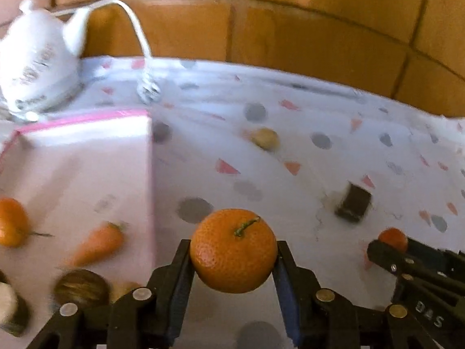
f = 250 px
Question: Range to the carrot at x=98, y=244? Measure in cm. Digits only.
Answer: 15

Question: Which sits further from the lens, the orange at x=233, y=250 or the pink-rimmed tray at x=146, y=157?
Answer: pink-rimmed tray

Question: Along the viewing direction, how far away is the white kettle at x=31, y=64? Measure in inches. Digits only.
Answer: 10

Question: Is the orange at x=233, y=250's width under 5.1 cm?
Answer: yes

